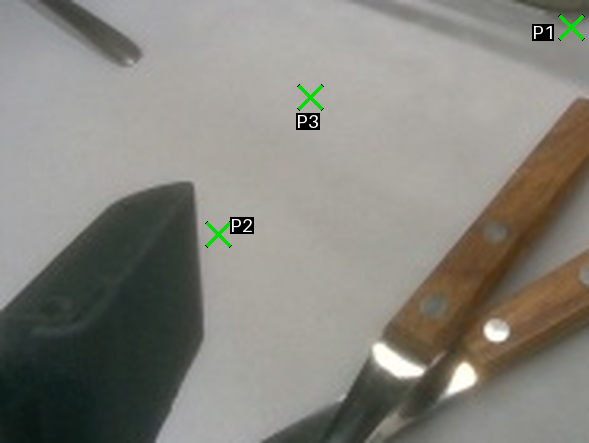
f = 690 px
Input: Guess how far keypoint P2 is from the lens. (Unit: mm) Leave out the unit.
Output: 207
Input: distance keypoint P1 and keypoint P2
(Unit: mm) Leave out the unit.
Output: 137
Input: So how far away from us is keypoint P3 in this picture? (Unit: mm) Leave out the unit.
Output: 233
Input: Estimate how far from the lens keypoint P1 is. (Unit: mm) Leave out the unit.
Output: 225
